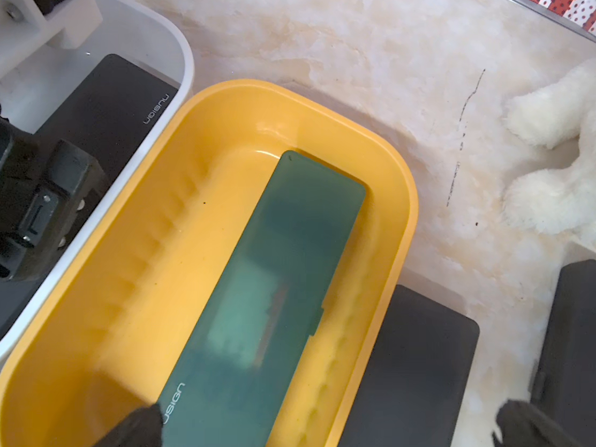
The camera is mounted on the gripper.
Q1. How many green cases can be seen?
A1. There is one green case.

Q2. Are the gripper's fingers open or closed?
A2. The gripper is open, with its fingertips far apart.

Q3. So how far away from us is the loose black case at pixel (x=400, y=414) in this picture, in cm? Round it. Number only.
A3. 22

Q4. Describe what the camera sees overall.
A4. A yellow tray holding a dark green, see-through case sits on a pale marbled surface. To its left is a whitish tray with a black case and a black device in it. Flat black objects lie to the right of the yellow tray, along with part of something white and fluffy.

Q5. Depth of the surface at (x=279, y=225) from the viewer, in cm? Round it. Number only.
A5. 25

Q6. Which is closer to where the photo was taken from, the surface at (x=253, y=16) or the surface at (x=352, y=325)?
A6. surface at (x=352, y=325)

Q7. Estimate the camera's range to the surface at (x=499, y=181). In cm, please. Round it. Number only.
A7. 31

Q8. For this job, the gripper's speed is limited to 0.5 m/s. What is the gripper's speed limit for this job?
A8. The speed limit is 0.5 m/s.

